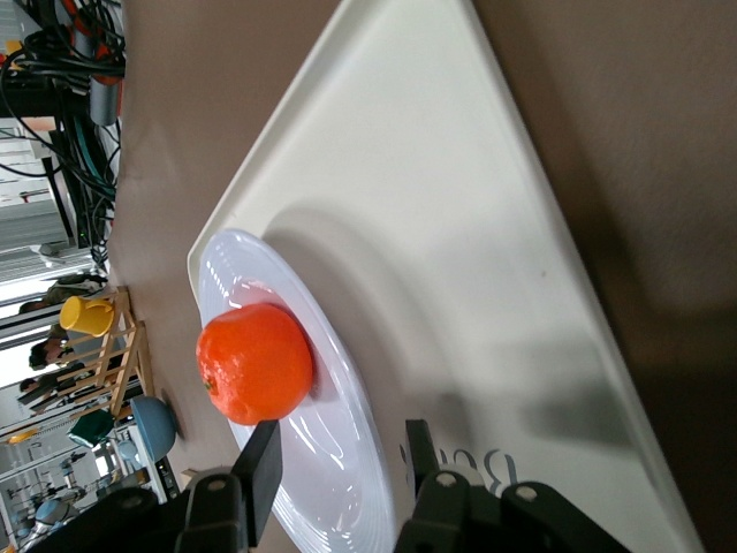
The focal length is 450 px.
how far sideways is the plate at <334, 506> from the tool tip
That's 13 millimeters left.
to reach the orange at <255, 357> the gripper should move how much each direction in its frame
You'd move 52 millimeters left, 7 millimeters up and 83 millimeters forward.
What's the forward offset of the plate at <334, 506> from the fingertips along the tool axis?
Looks like 118 millimeters.
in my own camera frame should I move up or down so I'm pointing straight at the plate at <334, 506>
Looks like down.
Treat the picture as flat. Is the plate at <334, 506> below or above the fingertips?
The plate at <334, 506> appears below the fingertips in the picture.
